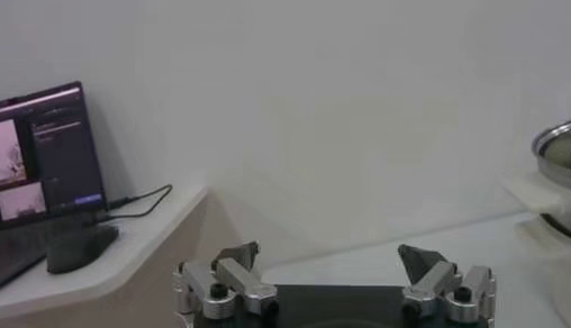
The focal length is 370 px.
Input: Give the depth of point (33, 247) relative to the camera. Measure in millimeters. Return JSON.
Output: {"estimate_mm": 616}
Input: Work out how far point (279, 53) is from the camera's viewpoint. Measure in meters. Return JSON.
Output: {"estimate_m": 0.669}
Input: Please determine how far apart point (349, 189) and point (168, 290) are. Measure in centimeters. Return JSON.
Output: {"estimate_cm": 45.3}
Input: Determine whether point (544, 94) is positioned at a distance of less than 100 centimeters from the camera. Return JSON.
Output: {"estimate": true}
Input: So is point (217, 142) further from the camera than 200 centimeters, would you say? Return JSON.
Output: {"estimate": false}
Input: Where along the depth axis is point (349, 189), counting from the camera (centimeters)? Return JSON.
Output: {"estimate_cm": 71.7}
